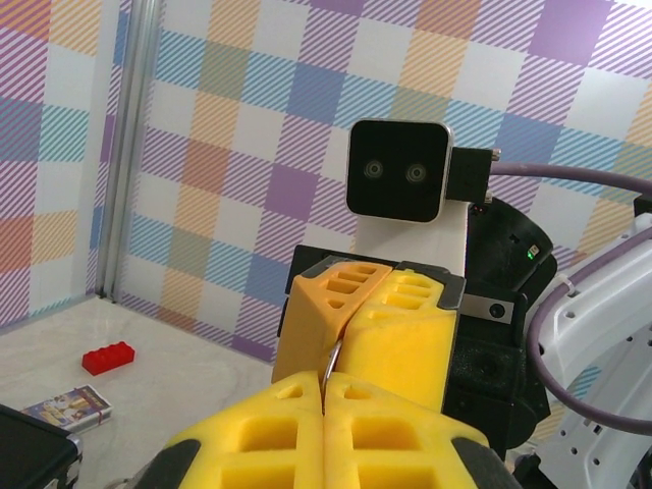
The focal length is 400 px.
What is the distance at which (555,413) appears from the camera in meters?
0.68

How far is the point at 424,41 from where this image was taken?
631 millimetres

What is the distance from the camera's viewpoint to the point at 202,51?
0.72 m

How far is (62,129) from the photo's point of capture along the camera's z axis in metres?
0.65

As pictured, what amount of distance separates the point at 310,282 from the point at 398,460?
7.1 centimetres

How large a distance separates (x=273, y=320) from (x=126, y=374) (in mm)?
283

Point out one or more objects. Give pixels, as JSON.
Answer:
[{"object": "keyring", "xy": [331, 359]}]

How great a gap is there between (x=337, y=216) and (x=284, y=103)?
22.0cm

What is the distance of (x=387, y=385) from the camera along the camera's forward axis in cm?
9.5

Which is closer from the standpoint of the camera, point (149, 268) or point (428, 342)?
point (428, 342)

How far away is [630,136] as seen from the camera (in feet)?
1.95

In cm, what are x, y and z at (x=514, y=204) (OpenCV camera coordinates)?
(31.7, -6.8, 64.7)

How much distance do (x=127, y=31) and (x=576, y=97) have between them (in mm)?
758

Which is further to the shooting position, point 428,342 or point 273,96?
point 273,96

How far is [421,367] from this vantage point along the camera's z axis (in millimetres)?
101

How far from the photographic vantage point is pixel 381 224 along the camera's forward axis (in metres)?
0.19

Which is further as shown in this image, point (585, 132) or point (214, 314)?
point (214, 314)

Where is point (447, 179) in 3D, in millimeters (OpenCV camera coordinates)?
(53, -27, 166)
